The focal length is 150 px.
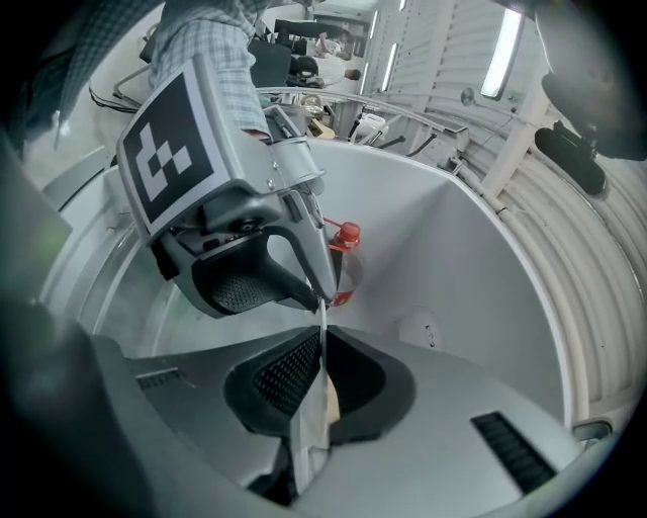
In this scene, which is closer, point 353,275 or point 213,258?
point 213,258

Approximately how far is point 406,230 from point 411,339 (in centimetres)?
23.6

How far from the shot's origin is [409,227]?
303 mm

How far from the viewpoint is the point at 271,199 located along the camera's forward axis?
0.279ft

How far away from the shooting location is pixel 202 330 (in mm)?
352

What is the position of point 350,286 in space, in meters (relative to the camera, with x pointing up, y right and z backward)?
(-0.060, 0.042, -0.281)

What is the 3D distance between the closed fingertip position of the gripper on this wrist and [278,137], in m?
0.169

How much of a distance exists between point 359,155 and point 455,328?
12.07 inches

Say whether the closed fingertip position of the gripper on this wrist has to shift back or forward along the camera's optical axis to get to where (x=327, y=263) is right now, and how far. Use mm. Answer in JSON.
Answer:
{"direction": "forward", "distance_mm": 29}

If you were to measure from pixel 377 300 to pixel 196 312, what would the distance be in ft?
1.848

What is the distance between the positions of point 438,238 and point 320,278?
24.6 cm

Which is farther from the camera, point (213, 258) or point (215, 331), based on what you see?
point (215, 331)

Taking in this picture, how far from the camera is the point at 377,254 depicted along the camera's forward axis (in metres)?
0.376

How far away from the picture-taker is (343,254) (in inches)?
9.17

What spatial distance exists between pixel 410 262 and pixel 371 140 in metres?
0.854

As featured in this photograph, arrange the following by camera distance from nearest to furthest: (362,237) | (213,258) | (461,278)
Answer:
1. (213,258)
2. (461,278)
3. (362,237)

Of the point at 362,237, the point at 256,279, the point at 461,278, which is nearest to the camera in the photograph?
the point at 256,279

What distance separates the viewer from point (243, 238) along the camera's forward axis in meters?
0.110

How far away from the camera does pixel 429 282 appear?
263mm

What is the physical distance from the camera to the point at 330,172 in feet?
0.710

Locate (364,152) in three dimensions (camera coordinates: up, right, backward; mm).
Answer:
(148, 53, -193)

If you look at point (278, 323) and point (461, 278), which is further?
point (278, 323)

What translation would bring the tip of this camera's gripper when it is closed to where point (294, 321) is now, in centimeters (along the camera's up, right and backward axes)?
(-14.8, -9.3, -33.1)

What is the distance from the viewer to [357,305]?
46.9cm

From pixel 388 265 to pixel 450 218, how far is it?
20.9 cm

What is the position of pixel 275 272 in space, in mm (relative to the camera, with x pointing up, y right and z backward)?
(-15, -45, -128)

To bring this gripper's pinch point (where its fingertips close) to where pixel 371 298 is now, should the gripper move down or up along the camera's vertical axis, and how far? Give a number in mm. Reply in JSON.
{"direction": "down", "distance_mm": 87}
